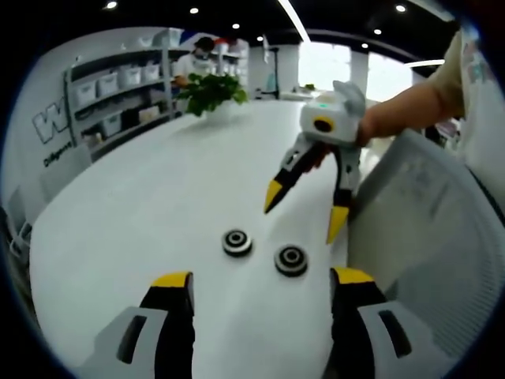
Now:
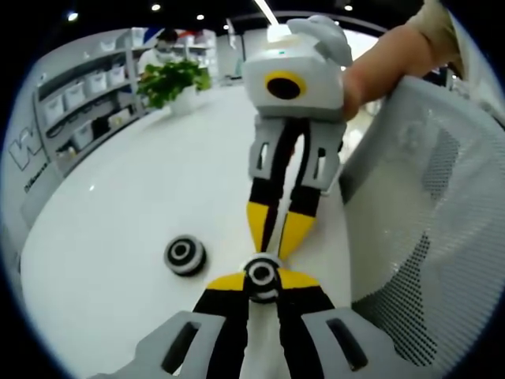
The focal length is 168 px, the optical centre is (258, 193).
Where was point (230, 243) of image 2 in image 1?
[270, 237]
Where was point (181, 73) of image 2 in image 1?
[222, 86]
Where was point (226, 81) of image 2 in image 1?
[256, 94]
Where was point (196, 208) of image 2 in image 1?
[244, 210]
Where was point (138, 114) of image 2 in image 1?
[168, 113]
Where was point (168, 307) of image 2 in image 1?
[220, 278]
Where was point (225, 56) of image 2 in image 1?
[256, 68]
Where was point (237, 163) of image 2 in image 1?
hidden
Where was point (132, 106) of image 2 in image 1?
[162, 104]
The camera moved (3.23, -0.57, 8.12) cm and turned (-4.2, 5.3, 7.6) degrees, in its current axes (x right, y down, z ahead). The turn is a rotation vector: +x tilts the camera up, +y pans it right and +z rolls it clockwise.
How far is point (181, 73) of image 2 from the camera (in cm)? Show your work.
Match in image 1: (222, 86)
Lens distortion: too large to triangulate
Depth ≈ 51.9 cm
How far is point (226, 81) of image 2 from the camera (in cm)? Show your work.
Match in image 1: (256, 94)
Lens distortion: too large to triangulate
Depth ≈ 193.0 cm
